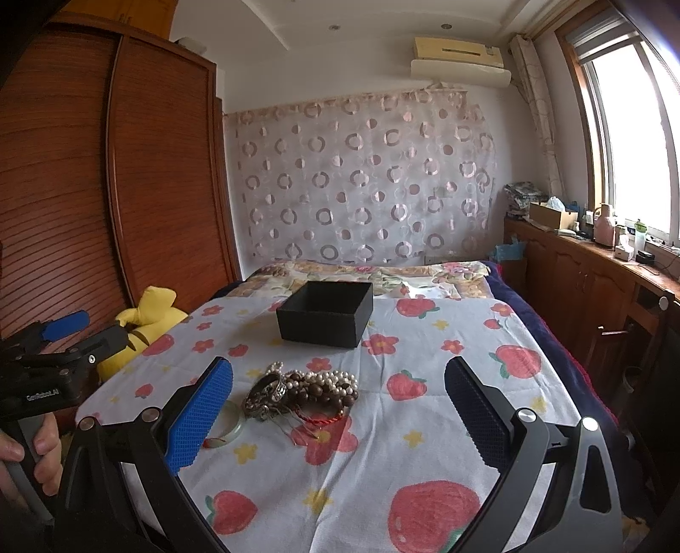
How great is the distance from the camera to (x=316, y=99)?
183.0cm

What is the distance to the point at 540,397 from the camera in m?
0.223

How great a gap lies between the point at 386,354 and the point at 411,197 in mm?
1941

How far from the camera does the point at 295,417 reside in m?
0.259

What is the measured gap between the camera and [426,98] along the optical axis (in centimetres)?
166.9

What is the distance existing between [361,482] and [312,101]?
2.435 meters

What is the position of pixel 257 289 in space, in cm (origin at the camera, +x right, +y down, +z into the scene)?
(-41.3, 1.5, 128.4)

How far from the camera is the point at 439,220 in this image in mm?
2044

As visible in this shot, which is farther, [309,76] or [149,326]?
[309,76]

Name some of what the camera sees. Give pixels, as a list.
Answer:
- silver bracelet [266,393]
- wooden cabinet [595,277]

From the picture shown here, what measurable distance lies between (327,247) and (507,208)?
1674mm

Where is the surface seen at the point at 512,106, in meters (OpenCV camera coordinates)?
(1.539, -1.595, 1.518)

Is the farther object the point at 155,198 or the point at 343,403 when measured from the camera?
the point at 155,198

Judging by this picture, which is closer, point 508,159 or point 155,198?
point 155,198

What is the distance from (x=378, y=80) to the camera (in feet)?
5.535

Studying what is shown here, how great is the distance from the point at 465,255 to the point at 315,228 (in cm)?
134.5

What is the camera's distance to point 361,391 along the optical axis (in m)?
0.295

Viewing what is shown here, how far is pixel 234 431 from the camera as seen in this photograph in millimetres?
239
